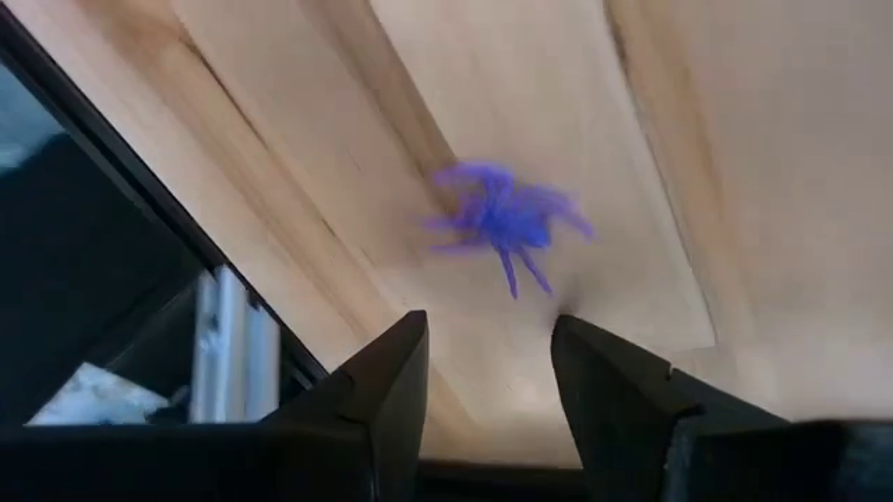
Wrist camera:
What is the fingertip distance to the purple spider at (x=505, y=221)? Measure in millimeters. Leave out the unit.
30
